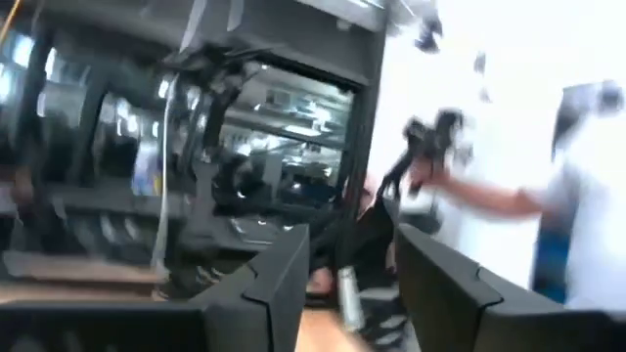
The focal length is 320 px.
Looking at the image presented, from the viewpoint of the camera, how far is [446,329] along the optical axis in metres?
0.067

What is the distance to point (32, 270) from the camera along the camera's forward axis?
646 mm

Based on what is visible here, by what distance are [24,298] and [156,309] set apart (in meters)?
0.728

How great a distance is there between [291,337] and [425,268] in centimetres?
3.7

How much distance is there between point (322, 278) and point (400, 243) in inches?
30.48

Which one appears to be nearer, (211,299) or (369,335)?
(211,299)

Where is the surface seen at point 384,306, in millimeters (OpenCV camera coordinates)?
(182, 334, 831)

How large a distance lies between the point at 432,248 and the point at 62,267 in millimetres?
862

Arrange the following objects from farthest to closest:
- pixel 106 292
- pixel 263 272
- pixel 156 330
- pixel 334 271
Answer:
pixel 334 271 → pixel 106 292 → pixel 263 272 → pixel 156 330

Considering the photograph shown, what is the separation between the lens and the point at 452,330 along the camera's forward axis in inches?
2.54

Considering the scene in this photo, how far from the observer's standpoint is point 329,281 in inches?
32.35

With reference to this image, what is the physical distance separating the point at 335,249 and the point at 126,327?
803 mm

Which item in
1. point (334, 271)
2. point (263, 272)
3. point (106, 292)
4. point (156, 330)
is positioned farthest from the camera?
point (334, 271)

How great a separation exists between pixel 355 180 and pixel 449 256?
740 millimetres

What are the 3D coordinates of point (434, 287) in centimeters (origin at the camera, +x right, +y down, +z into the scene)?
(2.7, 2.5, 7.2)

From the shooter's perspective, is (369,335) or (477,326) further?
(369,335)

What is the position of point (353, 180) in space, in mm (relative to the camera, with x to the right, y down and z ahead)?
(97, 2, 814)

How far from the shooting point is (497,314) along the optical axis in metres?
0.051

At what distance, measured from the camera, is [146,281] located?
717 millimetres

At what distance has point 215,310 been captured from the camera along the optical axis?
37 millimetres

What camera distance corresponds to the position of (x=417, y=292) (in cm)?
8.3

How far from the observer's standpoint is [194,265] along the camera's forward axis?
2.467 feet

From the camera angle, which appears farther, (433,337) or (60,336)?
(433,337)
